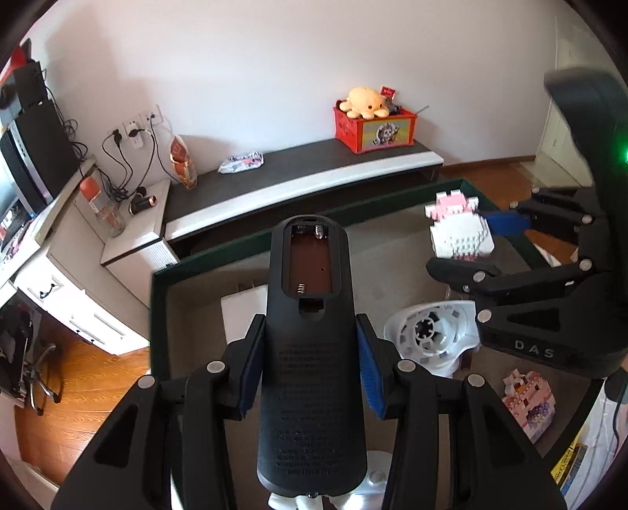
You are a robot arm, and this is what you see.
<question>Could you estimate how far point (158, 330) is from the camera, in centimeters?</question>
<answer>approximately 13.0 cm</answer>
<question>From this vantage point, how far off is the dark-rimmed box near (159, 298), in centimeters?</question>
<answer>approximately 14.5 cm</answer>
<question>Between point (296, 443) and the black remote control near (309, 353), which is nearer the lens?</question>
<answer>point (296, 443)</answer>
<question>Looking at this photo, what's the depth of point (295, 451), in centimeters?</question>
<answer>approximately 6.8 cm</answer>
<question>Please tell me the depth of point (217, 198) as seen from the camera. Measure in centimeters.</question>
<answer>approximately 84.0 cm</answer>
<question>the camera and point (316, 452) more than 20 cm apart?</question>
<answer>no</answer>
